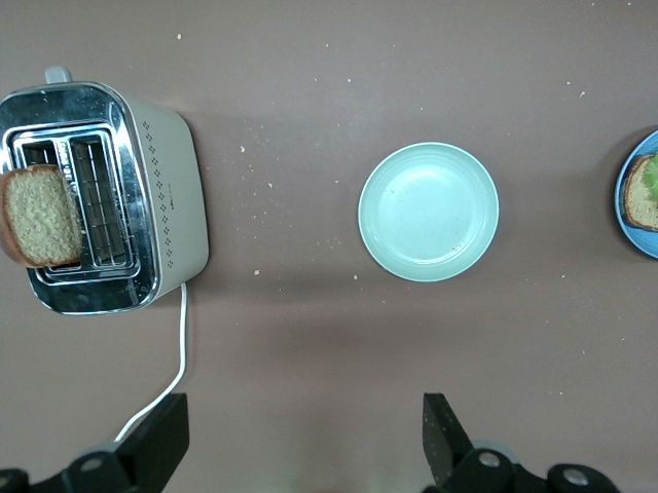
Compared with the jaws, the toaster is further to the left in the image.
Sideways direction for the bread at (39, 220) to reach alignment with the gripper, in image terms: right.
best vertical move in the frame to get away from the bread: down
